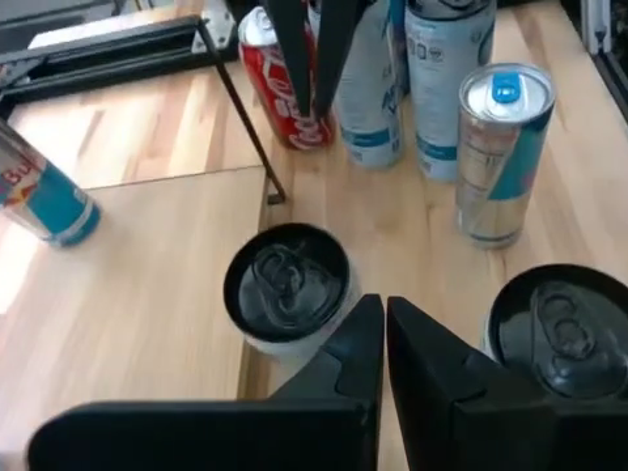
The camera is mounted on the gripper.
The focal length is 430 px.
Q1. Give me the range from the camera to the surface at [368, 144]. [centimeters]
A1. Looks like 36.9cm.

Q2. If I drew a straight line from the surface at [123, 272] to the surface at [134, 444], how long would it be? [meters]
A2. My estimate is 0.341m.

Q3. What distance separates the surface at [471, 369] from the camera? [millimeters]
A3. It's roughly 65mm from the lens.

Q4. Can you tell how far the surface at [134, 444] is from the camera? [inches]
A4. Somewhere near 1.4in.

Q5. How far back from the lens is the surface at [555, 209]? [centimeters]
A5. Estimated at 33.0cm.

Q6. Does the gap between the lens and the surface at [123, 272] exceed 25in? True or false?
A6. false

